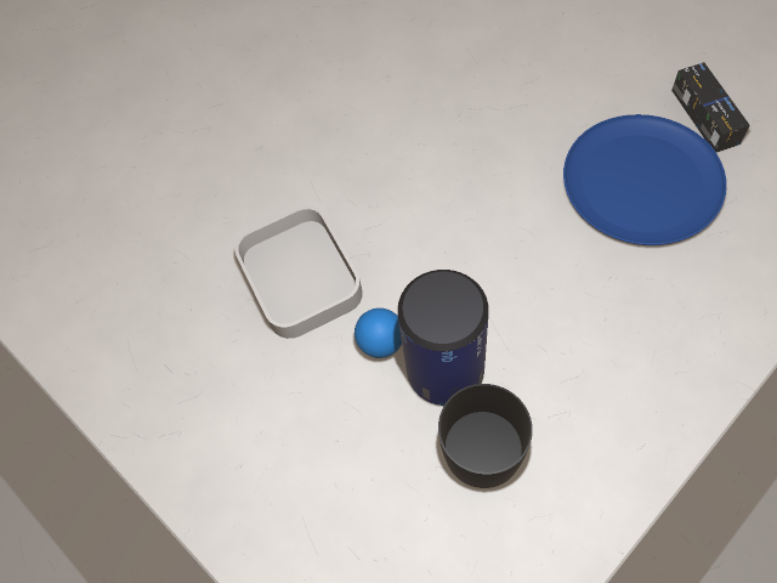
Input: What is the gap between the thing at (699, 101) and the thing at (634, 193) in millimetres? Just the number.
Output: 5
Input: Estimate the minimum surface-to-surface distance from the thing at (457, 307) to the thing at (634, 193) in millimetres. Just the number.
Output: 157
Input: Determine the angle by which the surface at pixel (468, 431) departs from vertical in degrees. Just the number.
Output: 90
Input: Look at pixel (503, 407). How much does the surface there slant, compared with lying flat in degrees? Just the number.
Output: 86
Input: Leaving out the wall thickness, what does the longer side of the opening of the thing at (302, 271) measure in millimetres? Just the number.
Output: 102
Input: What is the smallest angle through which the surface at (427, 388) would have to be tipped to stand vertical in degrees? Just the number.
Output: 0
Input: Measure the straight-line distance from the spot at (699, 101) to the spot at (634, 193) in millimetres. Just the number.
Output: 111
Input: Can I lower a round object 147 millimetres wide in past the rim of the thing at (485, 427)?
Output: Nope.
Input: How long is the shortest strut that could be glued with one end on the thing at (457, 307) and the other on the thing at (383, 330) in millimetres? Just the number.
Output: 7
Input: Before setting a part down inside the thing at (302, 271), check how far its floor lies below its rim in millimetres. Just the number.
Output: 21
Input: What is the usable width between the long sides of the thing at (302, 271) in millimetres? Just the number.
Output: 83
